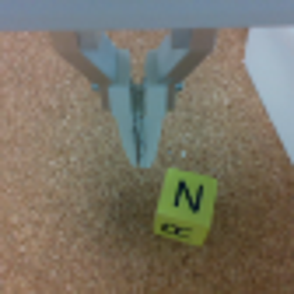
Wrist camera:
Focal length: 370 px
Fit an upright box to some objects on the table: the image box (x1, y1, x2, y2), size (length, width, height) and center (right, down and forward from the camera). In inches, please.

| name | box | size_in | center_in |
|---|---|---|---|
| yellow letter cube | [154, 168, 217, 245] | [1.4, 1.4, 1.3] | [1.0, 1.6, 9.7] |

